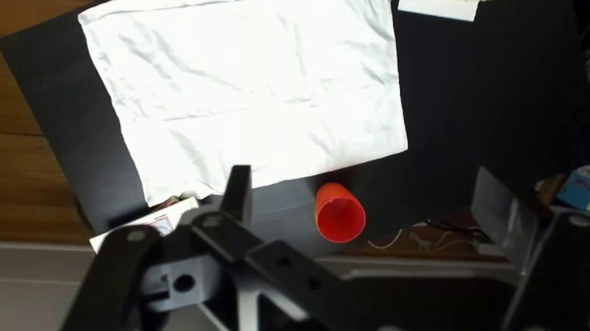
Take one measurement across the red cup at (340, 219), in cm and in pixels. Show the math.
Actual size: about 9.8 cm
Endpoints: (340, 183), (340, 243)
Apparent size = 243 - 183 = 60 px
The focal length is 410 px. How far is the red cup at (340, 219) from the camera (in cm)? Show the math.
Depth = focal length * actual size / apparent size = 410 * 9.8 / 60 = 67.0 cm
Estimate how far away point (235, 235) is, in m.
0.109
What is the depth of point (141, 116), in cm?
68.2
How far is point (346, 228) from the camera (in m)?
0.673
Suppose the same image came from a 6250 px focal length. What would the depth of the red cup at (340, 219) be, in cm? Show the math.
Depth = focal length * actual size / apparent size = 6250 * 9.8 / 60 = 1020.8 cm
